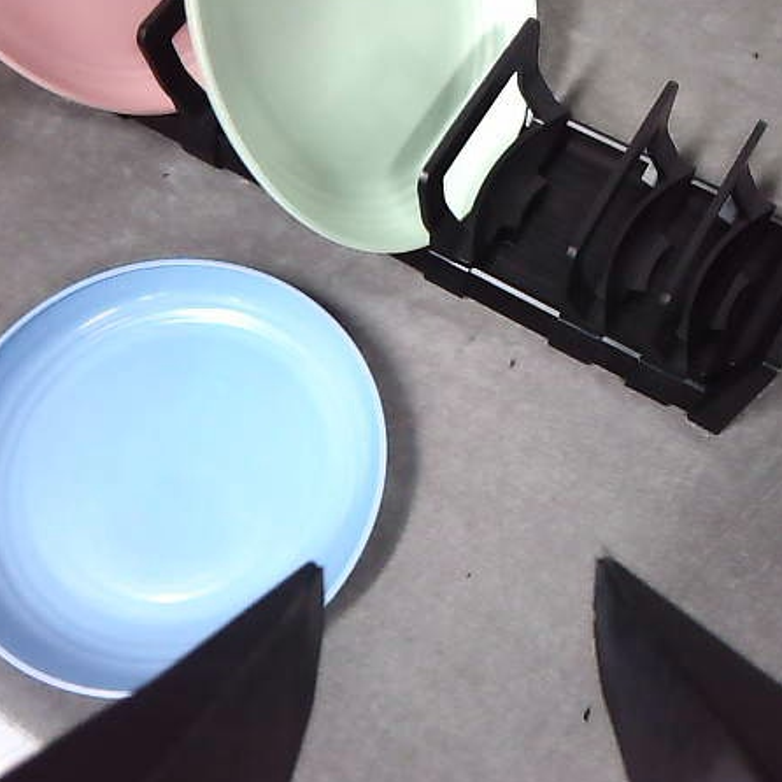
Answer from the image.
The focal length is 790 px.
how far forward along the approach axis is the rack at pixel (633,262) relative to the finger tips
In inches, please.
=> 11.4 in.
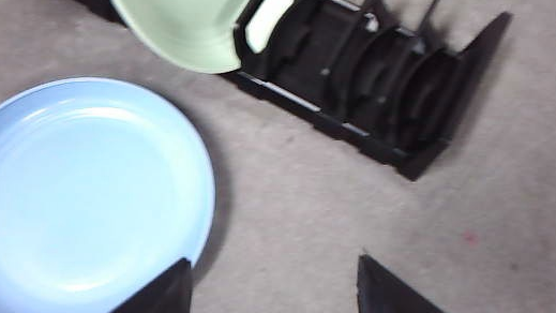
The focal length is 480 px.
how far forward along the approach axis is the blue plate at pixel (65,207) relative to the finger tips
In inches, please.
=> 8.7 in.
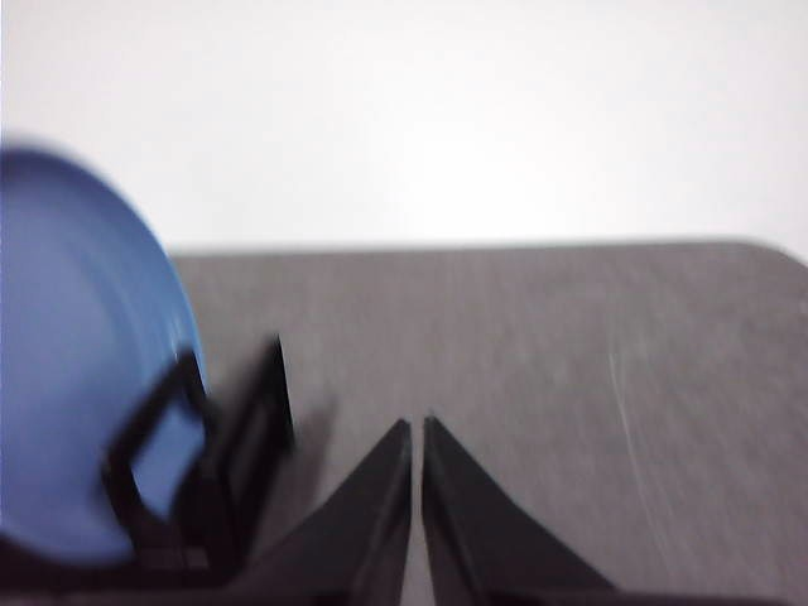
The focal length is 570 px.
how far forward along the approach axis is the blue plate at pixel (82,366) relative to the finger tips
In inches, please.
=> 6.8 in.
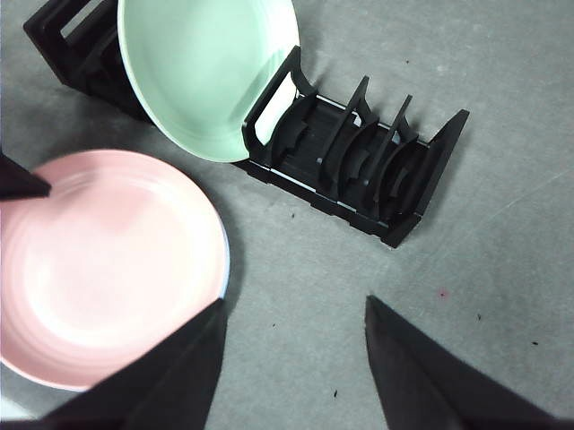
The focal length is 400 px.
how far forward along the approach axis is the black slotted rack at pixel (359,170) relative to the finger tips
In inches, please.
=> 11.5 in.
